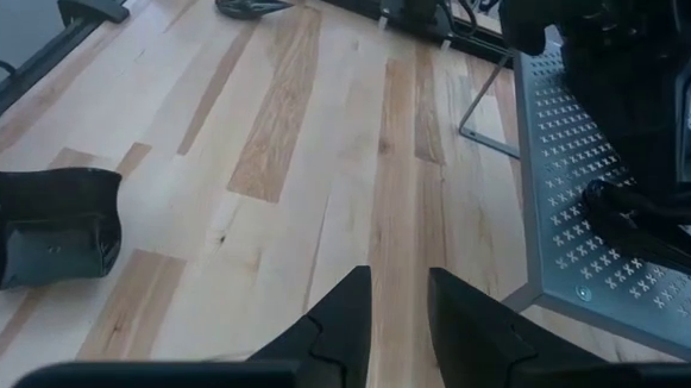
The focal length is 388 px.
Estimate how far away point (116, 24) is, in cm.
42.6
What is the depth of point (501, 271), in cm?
37.9
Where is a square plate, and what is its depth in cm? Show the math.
Pixel: (54, 226)
Edge pixels: (52, 169), (52, 282)
Apparent size = 282 - 169 = 113 px
True size ~ 7.7 cm
Depth = focal length * true size / apparent size = 388 * 7.7 / 113 = 26.4 cm
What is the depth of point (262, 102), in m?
0.42
